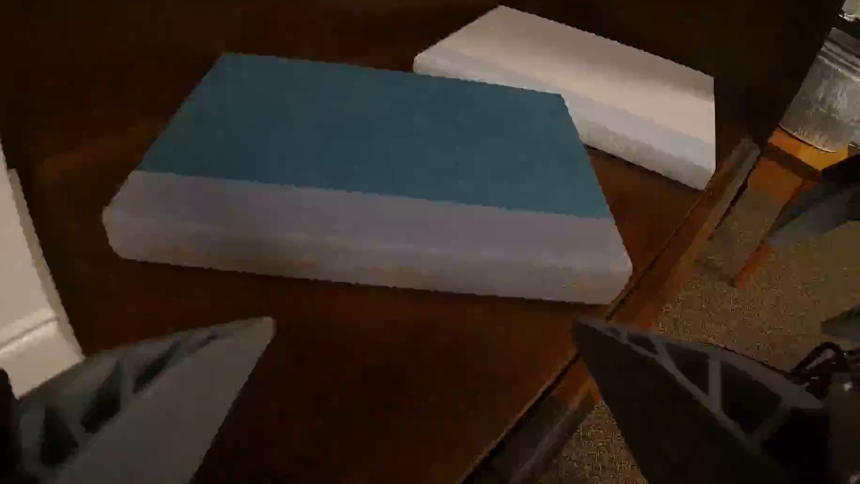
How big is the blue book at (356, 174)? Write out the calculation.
Physical span ≈ 24.0 cm
Endpoints: (147, 151), (606, 203)
Span in pixels = √((606 - 147)² + (203 - 151)²) = 462 px
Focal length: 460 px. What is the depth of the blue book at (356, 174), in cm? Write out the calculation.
Distance from the camera = focal length × physical span / span in pixels = 460 × 24.0 / 462 = 23.9 cm
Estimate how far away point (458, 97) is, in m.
0.303
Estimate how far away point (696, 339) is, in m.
1.154
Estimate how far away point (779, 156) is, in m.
1.082
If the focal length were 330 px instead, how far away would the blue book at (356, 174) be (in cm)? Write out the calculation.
Distance from the camera = focal length × physical span / span in pixels = 330 × 24.0 / 462 = 17.1 cm
